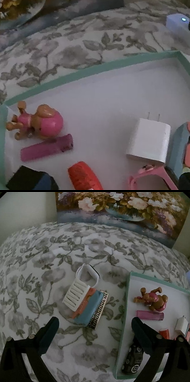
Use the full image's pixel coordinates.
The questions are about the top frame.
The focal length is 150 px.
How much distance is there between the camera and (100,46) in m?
0.28

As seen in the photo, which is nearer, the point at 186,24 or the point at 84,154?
the point at 84,154

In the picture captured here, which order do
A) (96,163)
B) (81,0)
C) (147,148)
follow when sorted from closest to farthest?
1. (147,148)
2. (96,163)
3. (81,0)

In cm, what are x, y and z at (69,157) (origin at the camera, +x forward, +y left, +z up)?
(17.5, 3.2, -7.5)

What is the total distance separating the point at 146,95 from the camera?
0.20m

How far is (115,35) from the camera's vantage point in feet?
0.97

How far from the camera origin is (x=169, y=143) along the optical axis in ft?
0.51

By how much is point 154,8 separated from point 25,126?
41.0cm

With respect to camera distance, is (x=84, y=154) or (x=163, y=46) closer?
(x=84, y=154)

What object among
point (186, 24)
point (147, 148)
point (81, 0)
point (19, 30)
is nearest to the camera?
point (147, 148)

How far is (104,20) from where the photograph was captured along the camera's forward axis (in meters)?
0.34

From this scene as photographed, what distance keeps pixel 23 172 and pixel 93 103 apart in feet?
0.42

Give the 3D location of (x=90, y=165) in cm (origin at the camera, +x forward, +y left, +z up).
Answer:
(16.4, 0.6, -8.0)

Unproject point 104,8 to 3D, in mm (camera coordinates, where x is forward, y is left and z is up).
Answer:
(379, -17, 243)

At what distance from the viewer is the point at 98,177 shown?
153mm

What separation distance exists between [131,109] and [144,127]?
4.6 centimetres

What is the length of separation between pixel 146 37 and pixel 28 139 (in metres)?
0.27

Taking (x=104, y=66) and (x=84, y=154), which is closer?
(x=84, y=154)

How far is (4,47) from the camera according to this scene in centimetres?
41.1

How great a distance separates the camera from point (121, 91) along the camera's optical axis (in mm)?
210

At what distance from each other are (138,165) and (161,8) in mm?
399

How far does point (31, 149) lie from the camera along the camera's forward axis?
18.5cm
